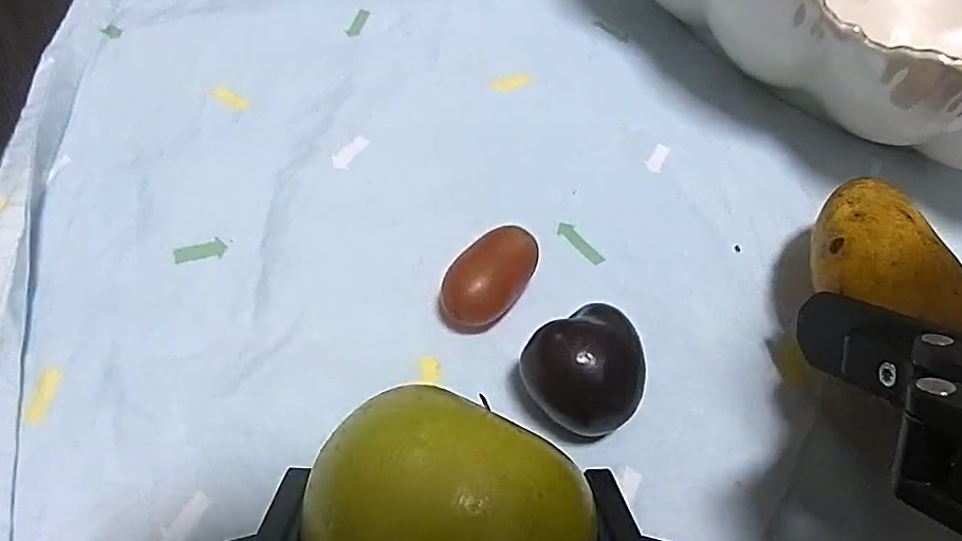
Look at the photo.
Measuring distance in pixels from the image's bottom edge, which of the oval reddish-brown fruit near (493, 272) or the green apple is farther?
A) the green apple B) the oval reddish-brown fruit
Answer: B) the oval reddish-brown fruit
Which side of the light blue cloth near (334, 67) would you tap to send it away from the middle of the picture, left or right?
A) right B) left
Answer: A) right
If the photo is revealed on screen with an upward wipe, which of the green apple or the oval reddish-brown fruit near (493, 272) shows up first?
A) the oval reddish-brown fruit B) the green apple
Answer: B) the green apple
